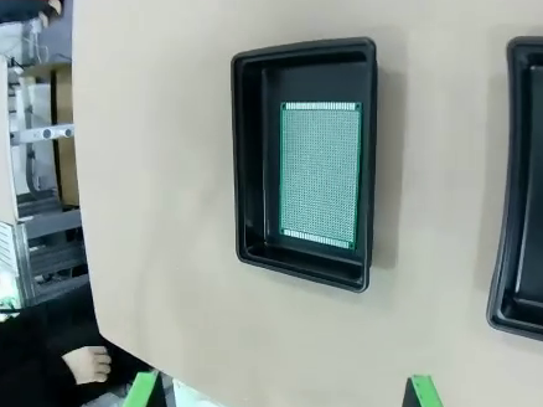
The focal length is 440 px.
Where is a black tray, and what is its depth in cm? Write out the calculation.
Pixel: (322, 81)
Edges: (304, 42), (304, 278)
Size in the image = 278 - 42 = 236 px
Real size ≈ 18.9 cm
Depth = focal length * real size / size in the image = 440 * 18.9 / 236 = 35.2 cm
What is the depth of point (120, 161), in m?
0.56
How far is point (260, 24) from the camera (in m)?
0.36
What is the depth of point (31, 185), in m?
1.99
